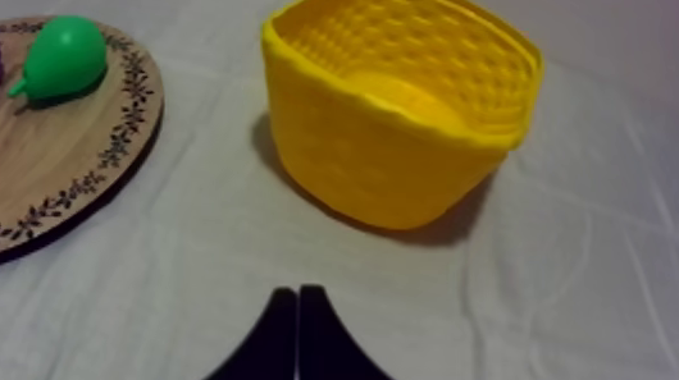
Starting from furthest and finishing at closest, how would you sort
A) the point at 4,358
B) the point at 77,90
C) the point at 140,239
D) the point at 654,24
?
the point at 654,24
the point at 77,90
the point at 140,239
the point at 4,358

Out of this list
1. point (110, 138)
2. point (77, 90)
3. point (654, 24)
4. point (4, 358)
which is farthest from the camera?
point (654, 24)

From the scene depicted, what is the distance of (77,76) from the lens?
353 millimetres

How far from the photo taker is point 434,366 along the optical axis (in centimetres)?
28.9

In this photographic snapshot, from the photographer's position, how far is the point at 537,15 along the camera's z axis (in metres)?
0.595

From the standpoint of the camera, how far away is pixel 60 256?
27.6cm

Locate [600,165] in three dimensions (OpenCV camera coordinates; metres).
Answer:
(0.283, -0.026, 0.487)

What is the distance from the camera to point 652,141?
0.564m

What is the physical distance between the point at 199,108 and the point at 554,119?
1.245 ft

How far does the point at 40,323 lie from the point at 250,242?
0.145 meters

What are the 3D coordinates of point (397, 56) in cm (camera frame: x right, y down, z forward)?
(5.6, -12.7, 46.4)

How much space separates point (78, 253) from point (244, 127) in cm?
16.9

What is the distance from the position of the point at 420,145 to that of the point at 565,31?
1.491ft

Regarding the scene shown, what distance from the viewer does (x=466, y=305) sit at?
0.327 m

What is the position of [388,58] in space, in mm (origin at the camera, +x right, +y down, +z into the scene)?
(48, -127, 466)

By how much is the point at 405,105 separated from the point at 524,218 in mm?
150

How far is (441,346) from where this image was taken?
0.300 metres

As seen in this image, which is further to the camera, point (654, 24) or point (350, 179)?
point (654, 24)

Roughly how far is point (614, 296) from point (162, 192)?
36.4 centimetres

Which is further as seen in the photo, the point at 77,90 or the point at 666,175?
the point at 666,175

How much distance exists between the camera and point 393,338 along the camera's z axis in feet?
0.975

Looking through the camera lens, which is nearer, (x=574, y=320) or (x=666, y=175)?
(x=574, y=320)

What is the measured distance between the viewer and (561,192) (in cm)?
43.8
